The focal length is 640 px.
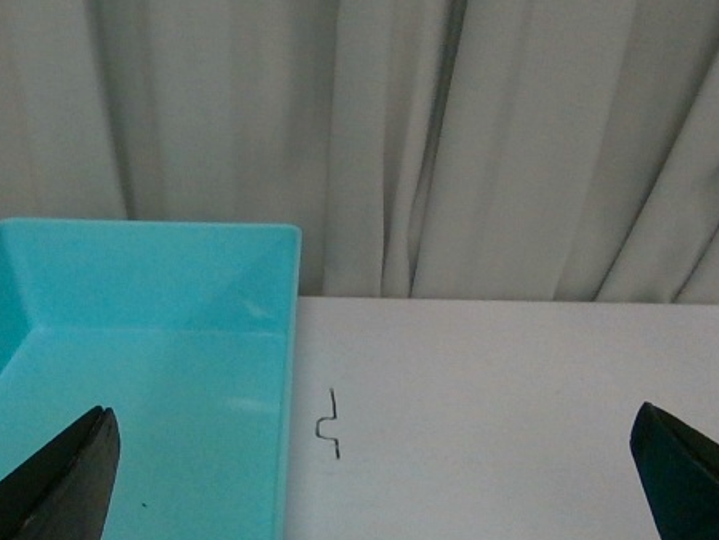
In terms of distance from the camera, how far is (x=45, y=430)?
430mm

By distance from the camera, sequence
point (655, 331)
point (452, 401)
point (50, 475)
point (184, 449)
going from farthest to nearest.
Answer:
point (655, 331) > point (452, 401) > point (184, 449) > point (50, 475)

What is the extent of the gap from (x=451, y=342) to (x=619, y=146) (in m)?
0.215

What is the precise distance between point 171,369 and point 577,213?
36.5 centimetres

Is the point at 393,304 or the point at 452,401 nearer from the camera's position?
the point at 452,401

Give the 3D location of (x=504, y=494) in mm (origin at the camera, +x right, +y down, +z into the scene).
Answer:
(93, 146, 420)

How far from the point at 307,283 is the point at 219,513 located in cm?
26.6

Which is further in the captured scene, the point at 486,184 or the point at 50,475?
the point at 486,184

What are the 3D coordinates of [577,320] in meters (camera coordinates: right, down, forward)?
(0.199, 0.046, 0.601)

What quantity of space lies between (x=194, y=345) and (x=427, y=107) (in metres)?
0.272

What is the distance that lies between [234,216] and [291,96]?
0.377ft

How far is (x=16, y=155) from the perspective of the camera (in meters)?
0.510

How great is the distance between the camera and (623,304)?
63.1cm

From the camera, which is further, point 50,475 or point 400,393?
point 400,393

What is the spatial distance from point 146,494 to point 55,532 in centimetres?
34.7

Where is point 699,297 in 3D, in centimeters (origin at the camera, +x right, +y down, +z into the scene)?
(32.5, 2.7, 63.6)

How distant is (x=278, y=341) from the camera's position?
0.536 m

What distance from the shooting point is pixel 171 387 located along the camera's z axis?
479 millimetres

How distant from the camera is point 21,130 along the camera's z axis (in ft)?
1.631

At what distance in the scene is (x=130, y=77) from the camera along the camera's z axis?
1.606 ft

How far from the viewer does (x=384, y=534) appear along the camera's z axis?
15.21 inches

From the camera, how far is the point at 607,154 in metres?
0.551

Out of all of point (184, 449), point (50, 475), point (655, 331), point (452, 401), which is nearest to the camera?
point (50, 475)
